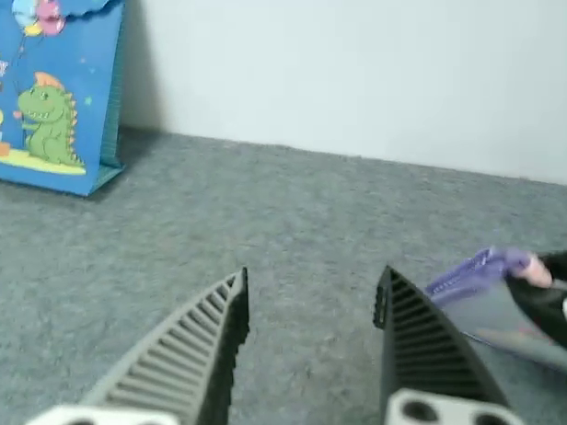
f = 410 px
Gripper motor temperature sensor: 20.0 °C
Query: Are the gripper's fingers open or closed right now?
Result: The gripper's fingers are open.
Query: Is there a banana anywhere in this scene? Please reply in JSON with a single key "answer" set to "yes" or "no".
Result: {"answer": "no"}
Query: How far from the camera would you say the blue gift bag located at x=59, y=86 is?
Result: Roughly 0.466 m from the viewpoint.
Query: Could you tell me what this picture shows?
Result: A robot gripper's two dark ribbed fingers reach over a grey speckled surface in front of a white wall, with a decorated blue bag at the left and a partly blurred purple, black and silvery-grey item at the right.
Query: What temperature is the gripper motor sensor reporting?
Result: The gripper motor sensor reports 20.0 °C.
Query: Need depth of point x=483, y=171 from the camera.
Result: 0.558 m.
